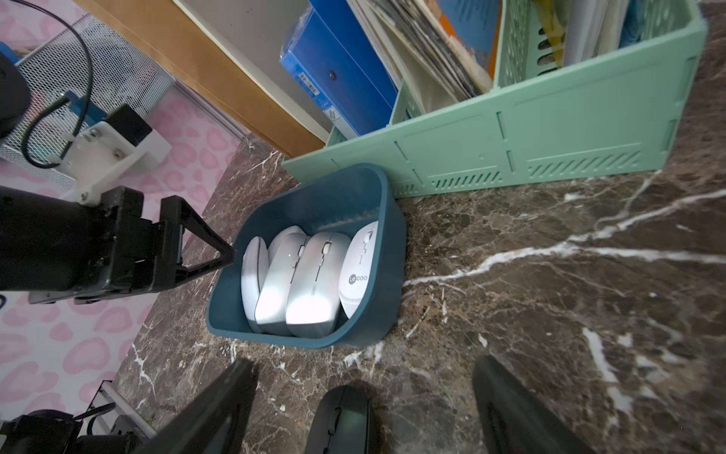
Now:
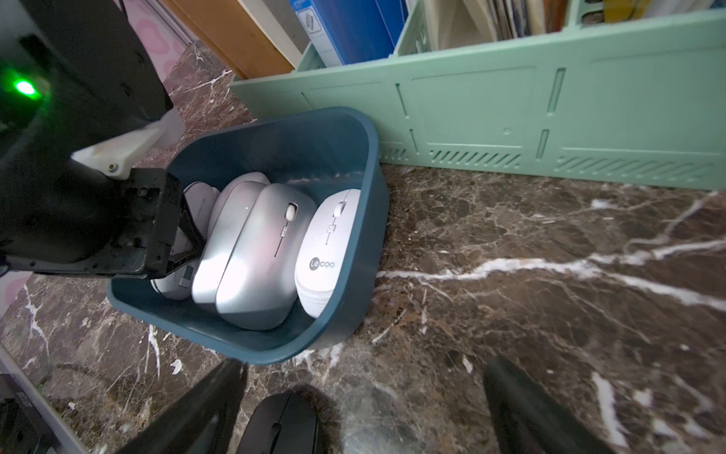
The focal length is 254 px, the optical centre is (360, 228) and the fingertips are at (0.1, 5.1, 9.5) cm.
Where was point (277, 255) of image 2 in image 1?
[318, 279]
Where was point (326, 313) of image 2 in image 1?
[358, 311]
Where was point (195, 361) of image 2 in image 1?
[269, 378]
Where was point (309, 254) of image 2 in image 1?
[348, 273]
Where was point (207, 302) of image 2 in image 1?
[275, 321]
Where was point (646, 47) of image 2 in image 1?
[546, 90]
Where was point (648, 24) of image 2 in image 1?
[545, 77]
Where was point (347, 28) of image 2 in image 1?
[362, 112]
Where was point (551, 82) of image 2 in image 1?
[497, 121]
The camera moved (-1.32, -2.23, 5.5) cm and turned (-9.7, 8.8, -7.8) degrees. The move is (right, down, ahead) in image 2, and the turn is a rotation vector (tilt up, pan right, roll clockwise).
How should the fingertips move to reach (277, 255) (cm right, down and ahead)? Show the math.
Same point in image 1: (318, 279)
Lens distortion: small, but non-square pixels can throw off triangulation
Depth: about 19.4 cm
Right of the camera = (x - centre x) * depth / focal length = (277 - 360) * 19.4 / 254 = -6.3 cm
Down from the camera = (y - centre y) * depth / focal length = (255 - 228) * 19.4 / 254 = 2.1 cm
Offset = (right, down, depth) - fingertips = (-6.3, 2.1, 19.4) - (0.1, 5.1, 9.5) = (-6.4, -3.0, 9.9) cm
Would the fingertips close on that exact spot? no
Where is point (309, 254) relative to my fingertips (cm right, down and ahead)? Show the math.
Same point in image 1: (348, 273)
Lens distortion: small
Corrected for the turn = (348, 273) rotated by (9.7, -8.8, 7.8) degrees = (306, 225)
Shift in y = 225 - 254 = -29 px
Pixels from centre = 225 - 228 = -3 px
Depth = (focal length * move down - pixels from centre * move ahead) / shift = (254 * (-2.23) - (-3) * 5.5) / (-29) = (-566.42 - (-16.5)) / (-29) = -549.92 / (-29) = 19.0 cm
Right of the camera = (x - centre x) * depth / focal length = (309 - 360) * 19.0 / 254 = -3.8 cm
Down from the camera = (y - centre y) * depth / focal length = (254 - 228) * 19.0 / 254 = 1.9 cm
Offset = (right, down, depth) - fingertips = (-3.8, 1.9, 19.0) - (0.1, 5.1, 9.5) = (-3.9, -3.2, 9.5) cm
Would the fingertips close on that exact spot? no
